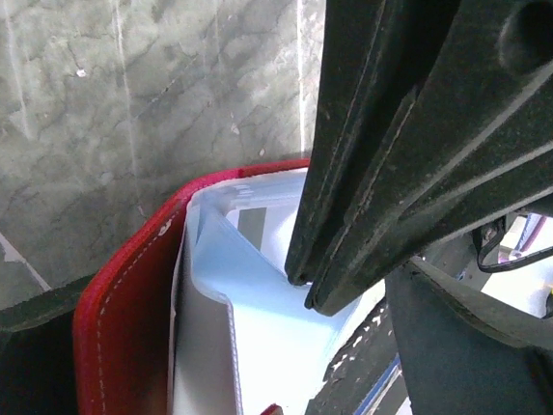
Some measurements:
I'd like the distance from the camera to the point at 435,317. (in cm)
Somewhere near 9.4cm.
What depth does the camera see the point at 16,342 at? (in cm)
The depth is 7.0cm.
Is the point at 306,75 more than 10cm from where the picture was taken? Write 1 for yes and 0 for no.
1
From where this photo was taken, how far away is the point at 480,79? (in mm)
The camera is 60mm from the point at 480,79.
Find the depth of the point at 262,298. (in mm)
Roughly 111mm from the viewpoint.
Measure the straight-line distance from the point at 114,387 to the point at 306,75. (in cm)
It comes to 13.8cm.
